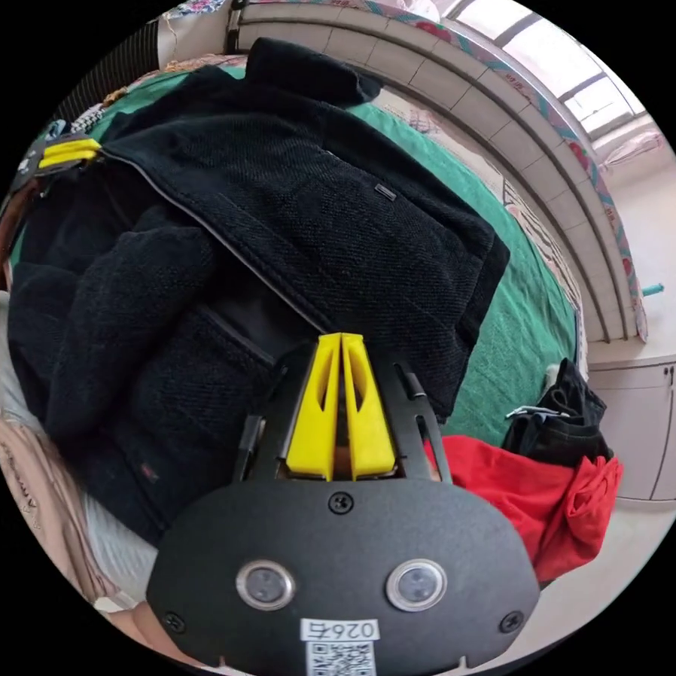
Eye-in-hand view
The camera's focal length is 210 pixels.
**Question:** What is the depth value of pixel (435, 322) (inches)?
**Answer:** That's 9.0in.

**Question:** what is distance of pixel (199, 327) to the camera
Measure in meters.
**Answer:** I'd say 0.185m.

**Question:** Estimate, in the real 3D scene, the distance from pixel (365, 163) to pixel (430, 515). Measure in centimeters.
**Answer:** Around 36.4cm.

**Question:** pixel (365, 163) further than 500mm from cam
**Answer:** nope

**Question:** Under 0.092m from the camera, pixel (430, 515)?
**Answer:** yep

